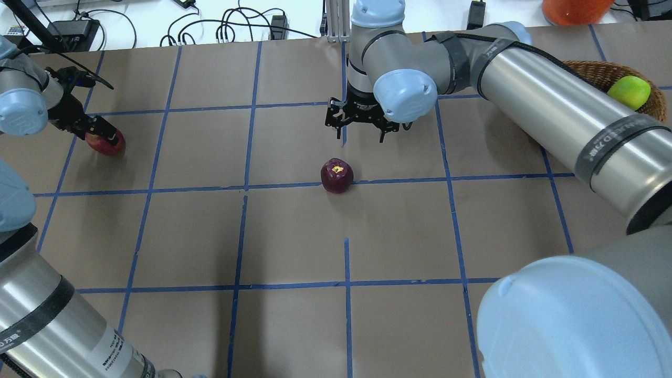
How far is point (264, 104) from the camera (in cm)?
99.5
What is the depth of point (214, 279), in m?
0.802
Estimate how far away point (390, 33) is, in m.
0.503
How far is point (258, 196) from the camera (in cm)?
88.3
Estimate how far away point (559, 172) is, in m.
0.867
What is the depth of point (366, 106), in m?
0.651
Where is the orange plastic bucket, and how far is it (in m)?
(569, 12), 1.096 m
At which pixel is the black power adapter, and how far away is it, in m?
(476, 11), 1.169 m
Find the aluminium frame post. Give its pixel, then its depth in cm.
(338, 11), 97.4 cm
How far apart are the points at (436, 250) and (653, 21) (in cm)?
95.4
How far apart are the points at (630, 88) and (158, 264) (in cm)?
115.5
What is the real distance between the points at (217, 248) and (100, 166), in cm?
40.0
